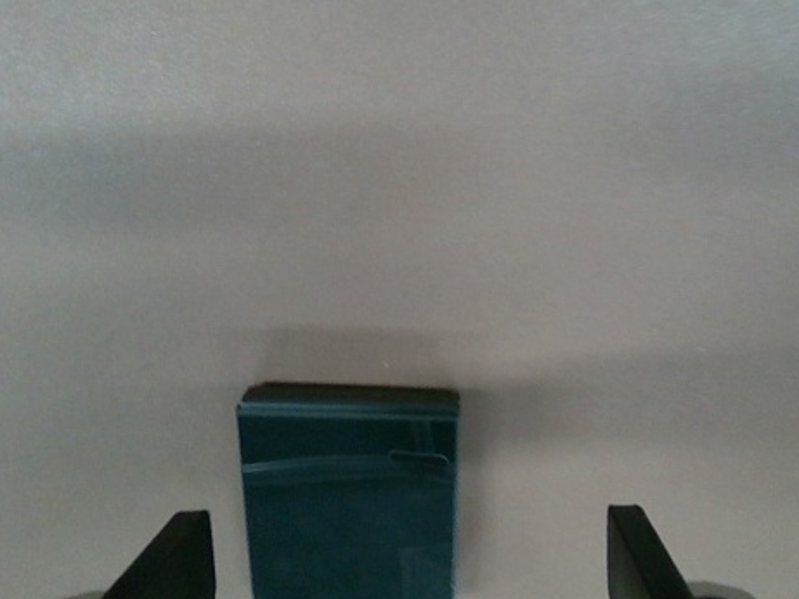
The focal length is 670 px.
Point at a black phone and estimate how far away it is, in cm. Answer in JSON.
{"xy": [352, 501], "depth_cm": 21.4}
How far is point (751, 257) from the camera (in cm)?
20.7
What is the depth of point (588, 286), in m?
0.21
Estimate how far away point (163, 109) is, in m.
0.20
